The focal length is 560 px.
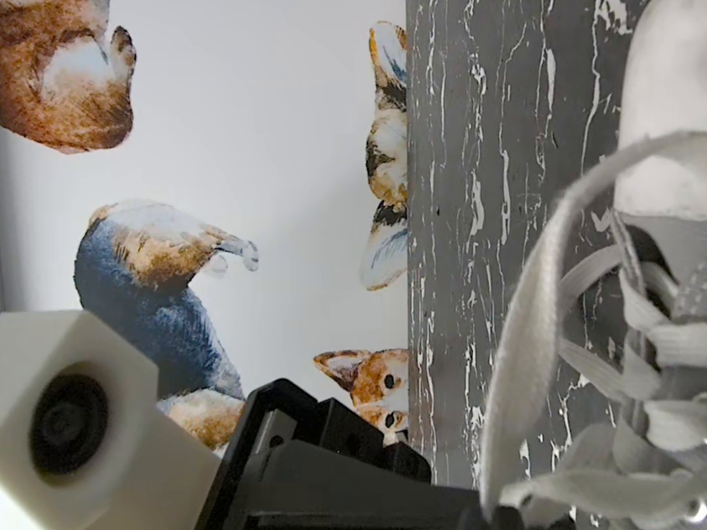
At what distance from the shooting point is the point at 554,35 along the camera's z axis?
245mm

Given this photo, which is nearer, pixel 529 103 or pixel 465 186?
pixel 529 103

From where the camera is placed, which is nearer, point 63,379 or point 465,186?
point 63,379

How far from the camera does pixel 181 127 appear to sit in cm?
65.4

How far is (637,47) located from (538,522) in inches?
3.93

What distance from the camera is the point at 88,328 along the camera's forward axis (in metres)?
0.13

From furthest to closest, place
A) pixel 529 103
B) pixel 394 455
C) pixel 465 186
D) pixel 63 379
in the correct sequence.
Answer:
pixel 465 186 > pixel 529 103 > pixel 394 455 > pixel 63 379

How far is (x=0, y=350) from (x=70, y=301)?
592mm

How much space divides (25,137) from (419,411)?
46.7 centimetres

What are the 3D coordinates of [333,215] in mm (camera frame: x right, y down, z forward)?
(-17, -56, 685)

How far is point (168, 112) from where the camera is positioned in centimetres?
65.0

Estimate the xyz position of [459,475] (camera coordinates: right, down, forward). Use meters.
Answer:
(0.088, 0.157, 0.462)

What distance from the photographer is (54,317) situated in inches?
5.11

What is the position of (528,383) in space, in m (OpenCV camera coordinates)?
(0.034, 0.021, 0.106)

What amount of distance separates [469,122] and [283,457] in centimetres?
27.4

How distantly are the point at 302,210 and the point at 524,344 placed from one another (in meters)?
0.58

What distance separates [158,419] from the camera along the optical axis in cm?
17.0

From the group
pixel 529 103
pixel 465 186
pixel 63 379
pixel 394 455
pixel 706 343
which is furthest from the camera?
pixel 465 186

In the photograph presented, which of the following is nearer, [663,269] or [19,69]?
[663,269]

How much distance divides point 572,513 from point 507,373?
0.04 m

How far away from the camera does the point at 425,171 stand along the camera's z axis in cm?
52.3

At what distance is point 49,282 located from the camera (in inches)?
26.52

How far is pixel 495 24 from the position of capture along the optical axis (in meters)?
0.32
